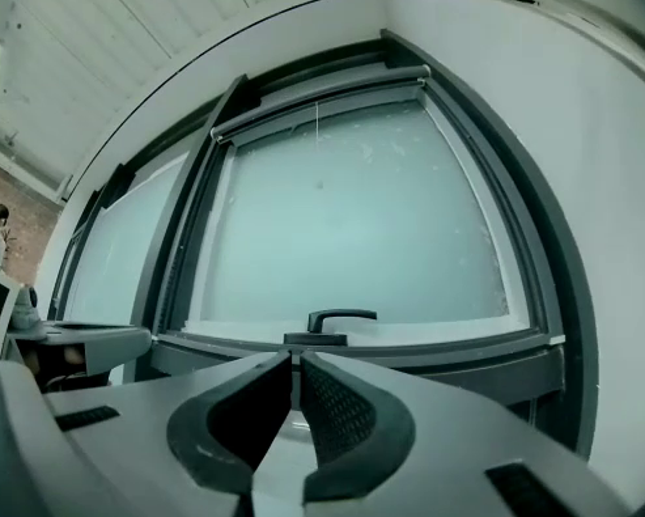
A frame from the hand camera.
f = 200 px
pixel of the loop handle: loop handle not found
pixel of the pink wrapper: not in this picture
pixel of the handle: (x=331, y=313)
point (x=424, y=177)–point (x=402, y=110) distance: 30.8 centimeters
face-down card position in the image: not in this picture
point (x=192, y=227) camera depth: 52.9 centimeters
